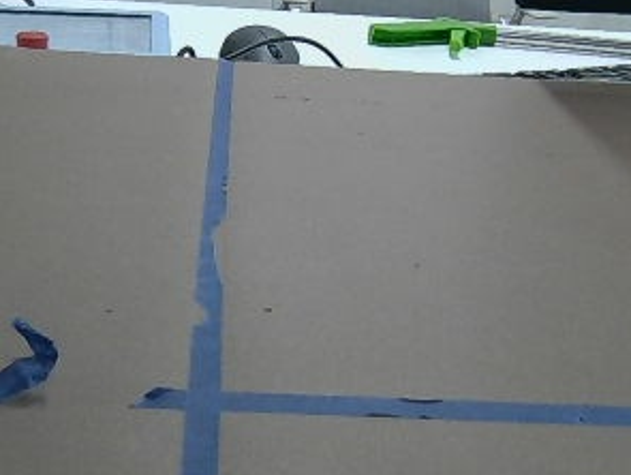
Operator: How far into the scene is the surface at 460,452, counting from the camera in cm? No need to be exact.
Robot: Approx. 28 cm.
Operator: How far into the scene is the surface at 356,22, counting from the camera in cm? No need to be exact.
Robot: Approx. 130 cm.
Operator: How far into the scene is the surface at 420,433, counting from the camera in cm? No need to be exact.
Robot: Approx. 29 cm.
